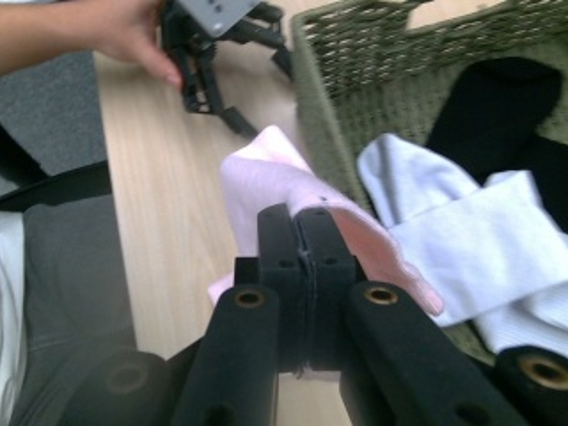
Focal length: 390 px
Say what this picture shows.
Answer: It shows a black gripper with pale pink fabric beside a green woven basket of white and black cloth items on a wooden table.
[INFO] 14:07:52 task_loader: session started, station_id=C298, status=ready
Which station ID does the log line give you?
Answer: C298
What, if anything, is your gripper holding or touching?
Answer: It appears to be holding a piece of pale pink fabric.
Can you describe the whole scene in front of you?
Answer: A black gripper is over a light wood table, with a piece of pale pink fabric at its fingertips. To the right is a green woven basket with white and black fabric items inside. At the top left, a person's hand is next to another black mechanical device, and someone's dark grey clothing is visible at the left.
Depth of the point at pixel (x=503, y=110) from the viewer, in cm? Leave out the unit.
Answer: 33.1
